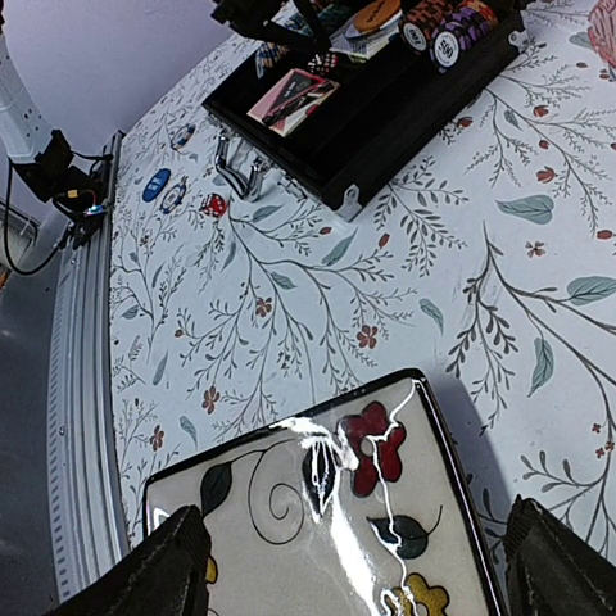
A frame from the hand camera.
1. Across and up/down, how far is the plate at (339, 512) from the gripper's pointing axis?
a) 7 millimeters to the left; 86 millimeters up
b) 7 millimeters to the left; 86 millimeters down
b
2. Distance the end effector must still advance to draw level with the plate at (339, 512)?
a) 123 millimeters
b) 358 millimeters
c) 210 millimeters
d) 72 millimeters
d
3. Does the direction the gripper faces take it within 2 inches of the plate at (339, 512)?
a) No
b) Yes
a
